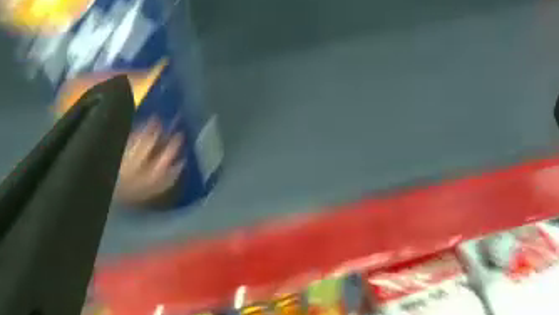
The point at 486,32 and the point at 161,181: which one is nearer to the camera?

the point at 161,181

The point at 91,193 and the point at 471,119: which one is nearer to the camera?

the point at 91,193

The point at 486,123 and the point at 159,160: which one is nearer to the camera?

the point at 159,160

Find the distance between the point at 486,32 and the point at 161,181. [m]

around 0.262 m

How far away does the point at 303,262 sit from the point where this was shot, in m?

around 0.308 m

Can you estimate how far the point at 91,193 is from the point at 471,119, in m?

around 0.278 m

